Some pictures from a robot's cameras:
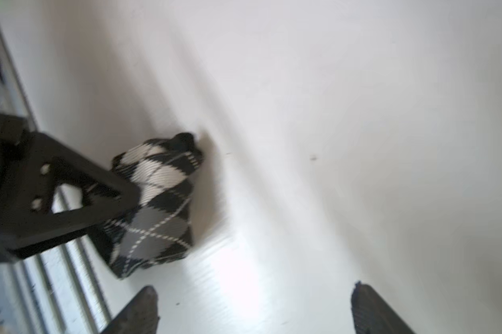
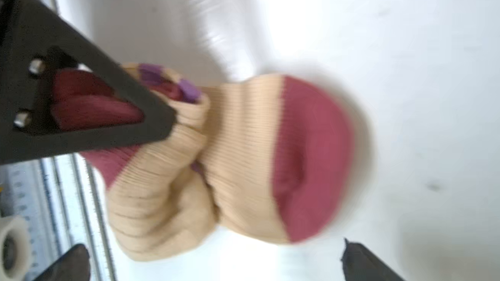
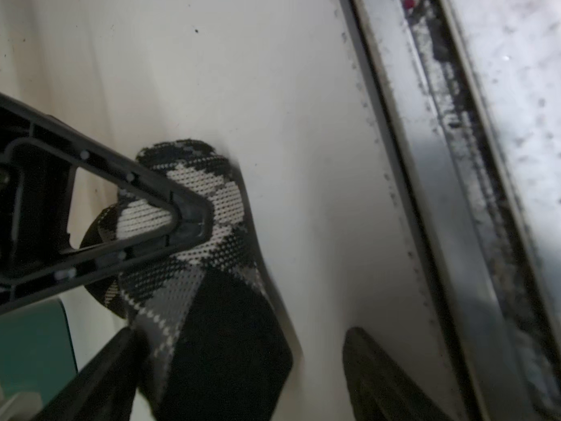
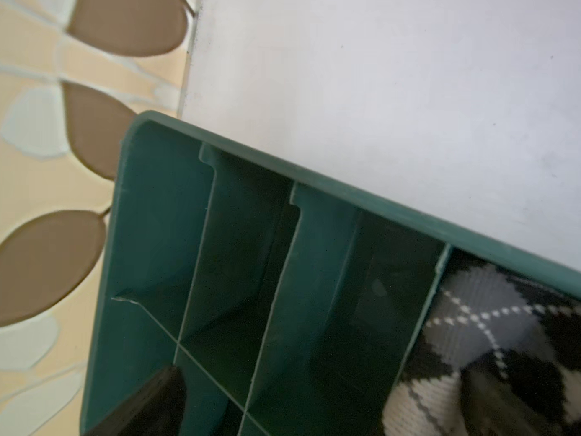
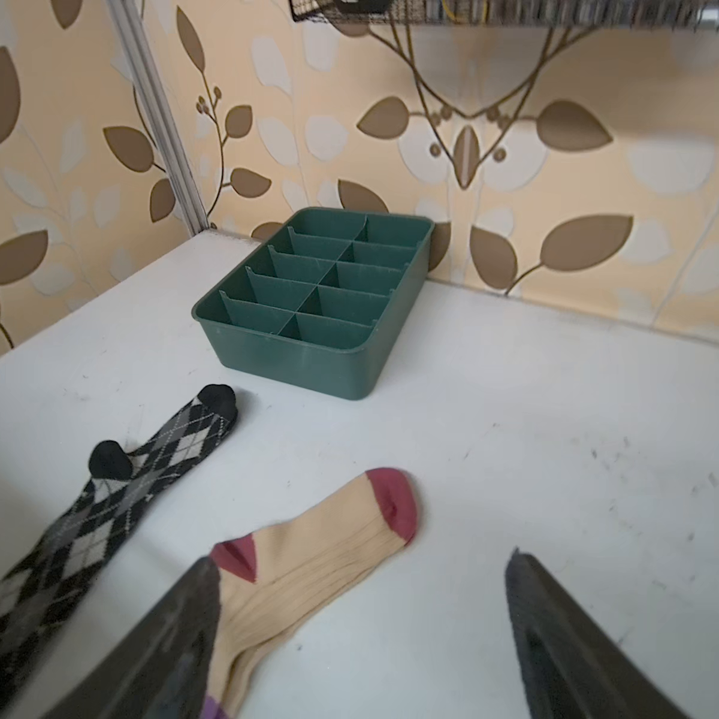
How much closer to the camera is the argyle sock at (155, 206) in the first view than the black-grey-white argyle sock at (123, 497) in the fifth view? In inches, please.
8.3 in

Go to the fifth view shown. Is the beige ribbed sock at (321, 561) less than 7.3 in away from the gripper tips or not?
no

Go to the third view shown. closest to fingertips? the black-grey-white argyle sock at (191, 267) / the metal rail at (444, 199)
the black-grey-white argyle sock

